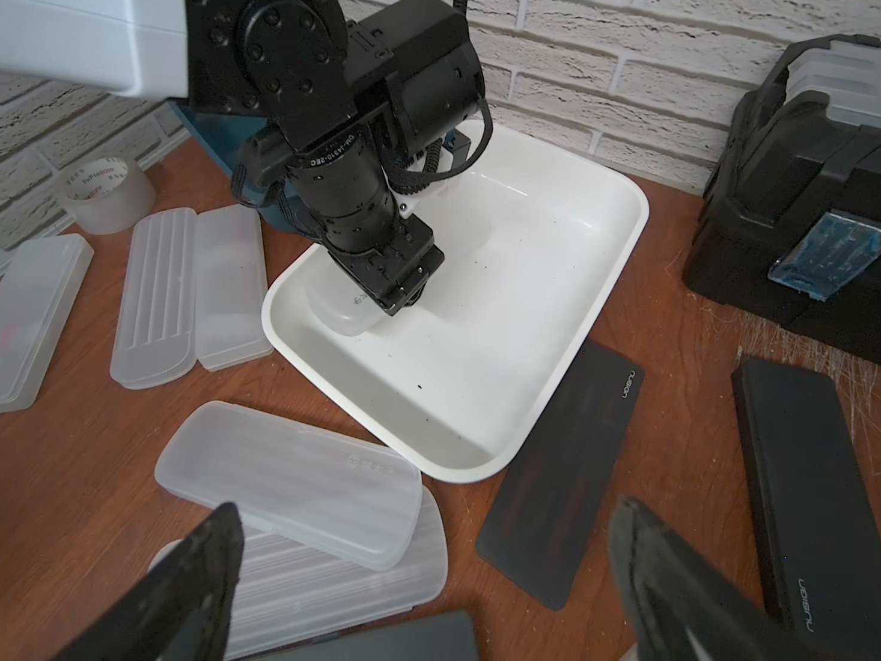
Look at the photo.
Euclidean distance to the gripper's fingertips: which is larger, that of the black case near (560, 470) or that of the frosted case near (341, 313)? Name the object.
the frosted case
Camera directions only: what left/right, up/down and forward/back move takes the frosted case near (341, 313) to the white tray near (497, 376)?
149mm to the right / 55mm down / 4mm back
